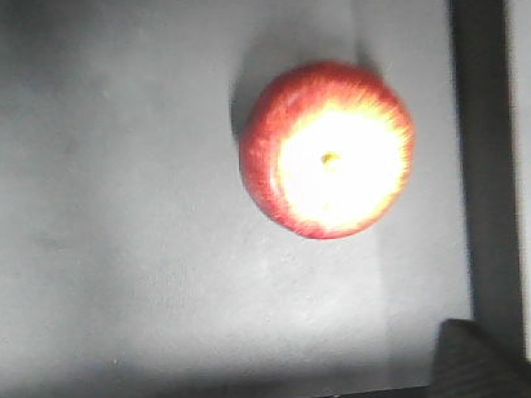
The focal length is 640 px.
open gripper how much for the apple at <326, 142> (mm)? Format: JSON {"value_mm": 70}
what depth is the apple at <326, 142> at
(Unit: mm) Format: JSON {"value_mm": 253}
